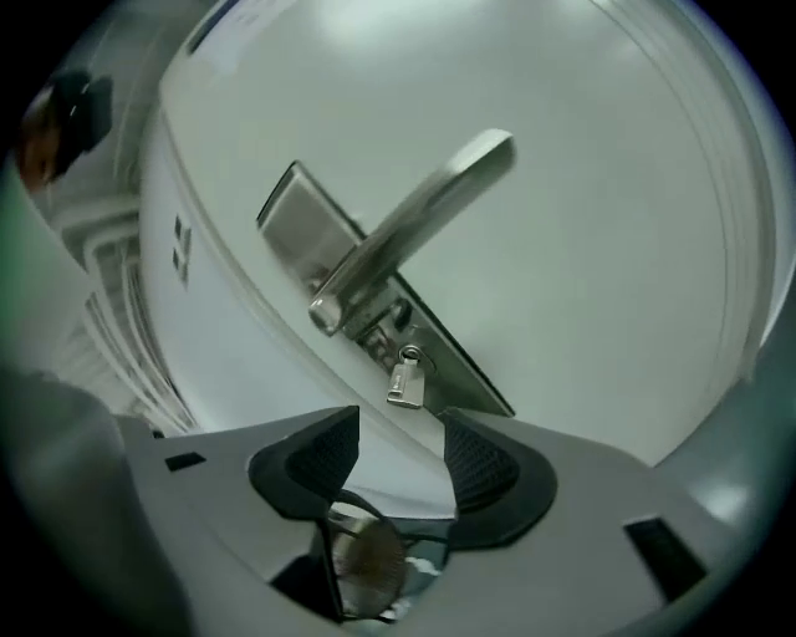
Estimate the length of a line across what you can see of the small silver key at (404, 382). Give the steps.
Physical span ≈ 2.5 cm
Edge pixels: (389, 381), (424, 384)
Span in the image = √((424 − 389)² + (384 − 381)²) = 35 px
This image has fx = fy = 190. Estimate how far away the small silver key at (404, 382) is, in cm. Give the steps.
Distance from the camera = focal length × physical span / span in the image = 190 × 2.5 / 35 = 13.6 cm
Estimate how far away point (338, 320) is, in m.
0.095
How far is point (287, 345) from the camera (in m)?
0.282
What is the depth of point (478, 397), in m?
0.162
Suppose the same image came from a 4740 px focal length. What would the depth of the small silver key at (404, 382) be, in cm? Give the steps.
Distance from the camera = focal length × physical span / span in the image = 4740 × 2.5 / 35 = 338.6 cm
